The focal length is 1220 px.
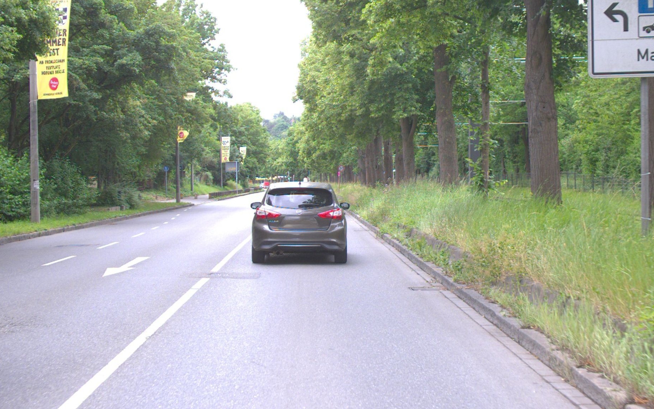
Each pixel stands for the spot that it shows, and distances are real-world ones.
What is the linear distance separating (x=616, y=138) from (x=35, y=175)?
4544cm

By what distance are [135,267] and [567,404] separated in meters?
13.7

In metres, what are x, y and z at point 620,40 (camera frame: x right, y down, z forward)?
(3.05, -1.69, 12.65)

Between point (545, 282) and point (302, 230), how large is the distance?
8.20 m

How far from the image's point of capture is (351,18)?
40.7m

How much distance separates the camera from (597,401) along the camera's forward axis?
8533mm

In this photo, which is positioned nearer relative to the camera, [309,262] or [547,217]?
[547,217]

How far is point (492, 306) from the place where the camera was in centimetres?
1386

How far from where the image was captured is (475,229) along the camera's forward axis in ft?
67.1

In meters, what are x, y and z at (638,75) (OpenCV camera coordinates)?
(3.24, -1.33, 12.65)

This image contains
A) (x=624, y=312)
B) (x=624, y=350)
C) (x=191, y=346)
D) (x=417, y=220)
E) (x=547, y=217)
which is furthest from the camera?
(x=417, y=220)

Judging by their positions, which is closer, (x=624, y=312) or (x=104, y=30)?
(x=624, y=312)

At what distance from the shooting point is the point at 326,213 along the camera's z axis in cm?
2151

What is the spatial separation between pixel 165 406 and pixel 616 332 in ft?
11.5

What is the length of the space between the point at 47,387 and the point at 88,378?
0.38m

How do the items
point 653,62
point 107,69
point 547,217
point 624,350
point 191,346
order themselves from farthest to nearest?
point 107,69 > point 547,217 > point 653,62 > point 191,346 > point 624,350

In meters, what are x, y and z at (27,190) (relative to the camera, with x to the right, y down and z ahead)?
(-10.59, -0.47, 42.92)

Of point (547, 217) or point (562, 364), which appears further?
point (547, 217)

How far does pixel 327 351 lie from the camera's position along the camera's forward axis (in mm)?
10942

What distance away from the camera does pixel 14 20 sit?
92.3ft

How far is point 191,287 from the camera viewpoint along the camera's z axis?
56.4ft

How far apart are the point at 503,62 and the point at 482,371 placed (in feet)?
78.0

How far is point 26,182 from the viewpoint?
1668 inches
